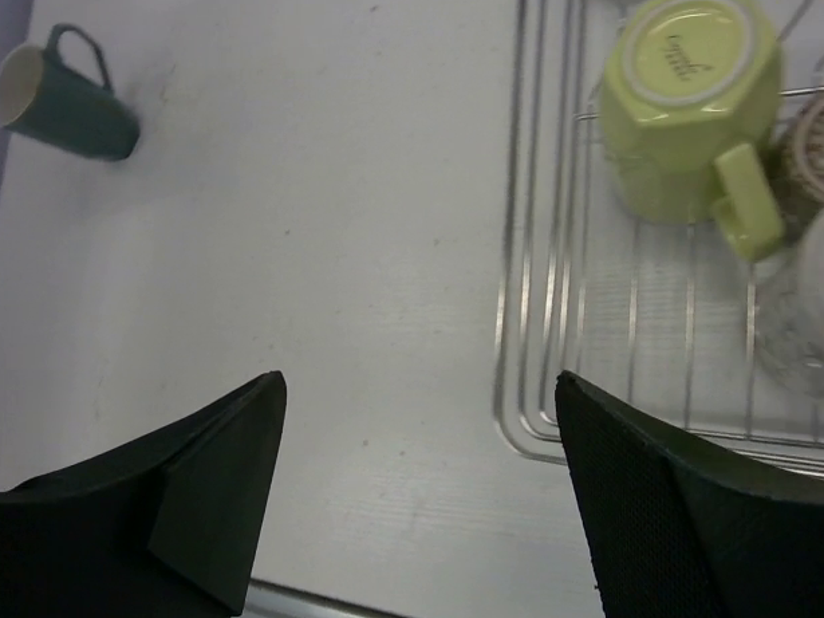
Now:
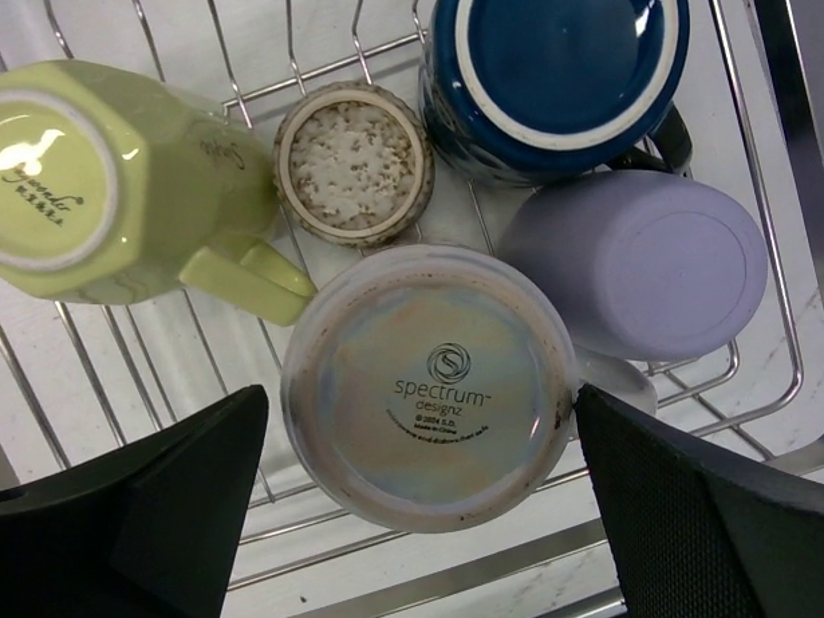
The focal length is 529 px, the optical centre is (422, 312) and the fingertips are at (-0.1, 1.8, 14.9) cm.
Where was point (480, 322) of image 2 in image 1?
out of view
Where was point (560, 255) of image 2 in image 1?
out of view
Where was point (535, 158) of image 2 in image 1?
out of view
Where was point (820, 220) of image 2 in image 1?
out of view
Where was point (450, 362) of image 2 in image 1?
out of view
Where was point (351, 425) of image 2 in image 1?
out of view
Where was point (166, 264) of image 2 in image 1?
[728, 137]
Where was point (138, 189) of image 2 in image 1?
[760, 65]
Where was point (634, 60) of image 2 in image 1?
out of view
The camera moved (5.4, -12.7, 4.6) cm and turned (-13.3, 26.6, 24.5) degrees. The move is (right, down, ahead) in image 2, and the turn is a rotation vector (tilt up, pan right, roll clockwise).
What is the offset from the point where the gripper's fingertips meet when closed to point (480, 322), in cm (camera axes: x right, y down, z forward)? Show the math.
In image 1: out of view, so can't triangulate
Estimated depth ≈ 14.4 cm
Right of the camera = (x − centre x) × depth / focal length = (480 − 422) × 14.4 / 529 = 1.6 cm
Down from the camera = (y − centre y) × depth / focal length = (322 − 312) × 14.4 / 529 = 0.3 cm
Offset = (right, down, depth) − fingertips = (1.6, 0.3, 14.4) − (-0.1, 1.8, 14.9) = (1.7, -1.5, -0.5) cm
Would the fingertips close on that exact spot? maybe
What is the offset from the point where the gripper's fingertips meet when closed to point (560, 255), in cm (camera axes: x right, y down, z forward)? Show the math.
In image 1: out of view, so can't triangulate
Estimated depth ≈ 17.6 cm
Right of the camera = (x − centre x) × depth / focal length = (560 − 422) × 17.6 / 529 = 4.6 cm
Down from the camera = (y − centre y) × depth / focal length = (255 − 312) × 17.6 / 529 = -1.9 cm
Offset = (right, down, depth) − fingertips = (4.6, -1.9, 17.6) − (-0.1, 1.8, 14.9) = (4.7, -3.7, 2.7) cm
Would the fingertips close on that exact spot? no
